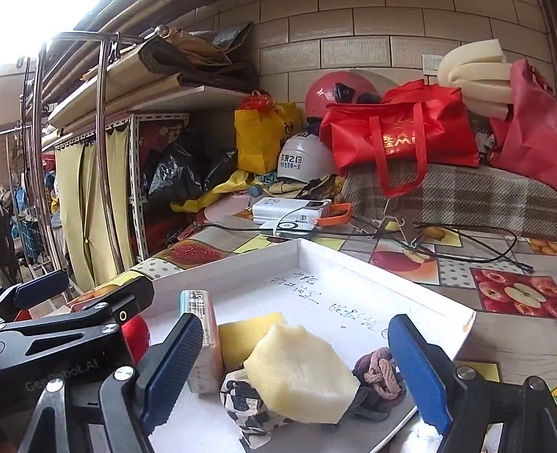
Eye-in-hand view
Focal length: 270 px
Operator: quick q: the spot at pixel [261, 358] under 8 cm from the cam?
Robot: no
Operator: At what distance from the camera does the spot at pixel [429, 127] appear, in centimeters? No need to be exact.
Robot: 53 cm.
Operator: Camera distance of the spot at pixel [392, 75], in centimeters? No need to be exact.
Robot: 83 cm from the camera.
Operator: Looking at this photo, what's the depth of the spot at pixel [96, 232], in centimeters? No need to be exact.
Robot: It's about 116 cm away.
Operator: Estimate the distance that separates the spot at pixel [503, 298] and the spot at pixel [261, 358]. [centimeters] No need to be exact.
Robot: Best guess: 31 cm.
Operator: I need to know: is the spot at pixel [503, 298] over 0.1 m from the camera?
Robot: yes
